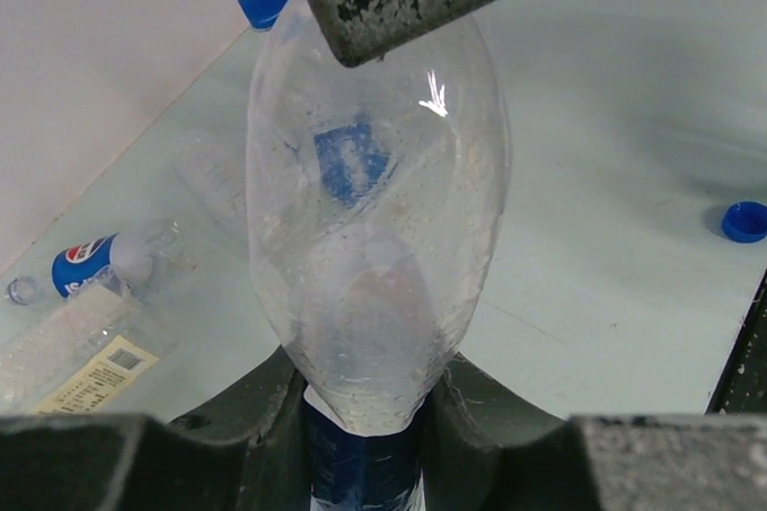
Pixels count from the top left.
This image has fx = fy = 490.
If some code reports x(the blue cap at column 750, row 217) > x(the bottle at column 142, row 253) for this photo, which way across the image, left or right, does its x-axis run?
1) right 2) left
1) right
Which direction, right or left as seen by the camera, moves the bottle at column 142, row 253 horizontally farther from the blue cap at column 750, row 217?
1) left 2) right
1) left
